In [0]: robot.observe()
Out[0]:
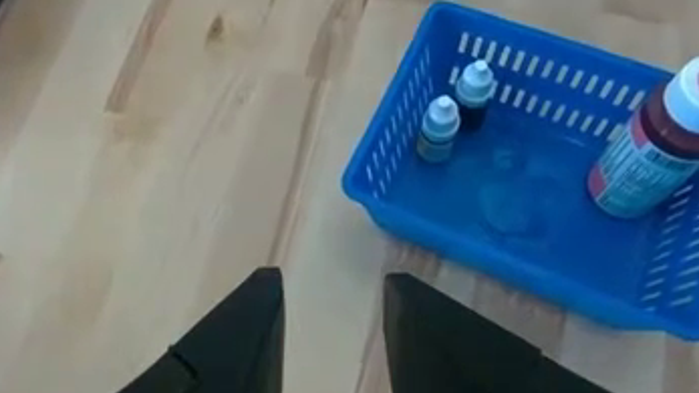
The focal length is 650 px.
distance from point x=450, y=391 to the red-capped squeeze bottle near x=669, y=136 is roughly 8.9 inches
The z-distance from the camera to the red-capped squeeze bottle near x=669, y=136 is 10.6 inches.
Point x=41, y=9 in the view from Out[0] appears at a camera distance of 15.6 inches.
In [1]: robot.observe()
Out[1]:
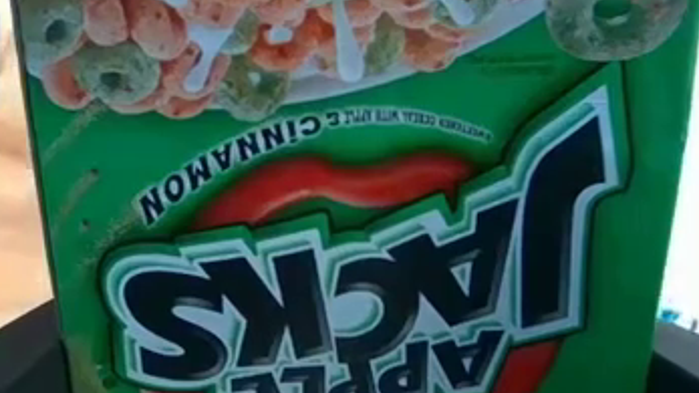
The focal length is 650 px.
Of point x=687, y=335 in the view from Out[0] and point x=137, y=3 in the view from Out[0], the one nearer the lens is point x=687, y=335 in the view from Out[0].
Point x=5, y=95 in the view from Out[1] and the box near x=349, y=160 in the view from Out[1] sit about 19.4 inches from each other.
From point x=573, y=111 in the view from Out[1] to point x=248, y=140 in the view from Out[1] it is 1.3 inches.
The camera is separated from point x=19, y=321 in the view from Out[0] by 12.6 inches.
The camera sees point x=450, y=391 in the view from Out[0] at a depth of 3.1 inches.
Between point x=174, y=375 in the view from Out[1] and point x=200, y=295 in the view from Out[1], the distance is 0.4 inches.
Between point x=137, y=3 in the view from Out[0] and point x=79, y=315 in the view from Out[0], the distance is 7.8 inches.
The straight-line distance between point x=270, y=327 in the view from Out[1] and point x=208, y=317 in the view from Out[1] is 0.3 inches.
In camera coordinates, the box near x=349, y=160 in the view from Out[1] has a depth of 2.7 inches.
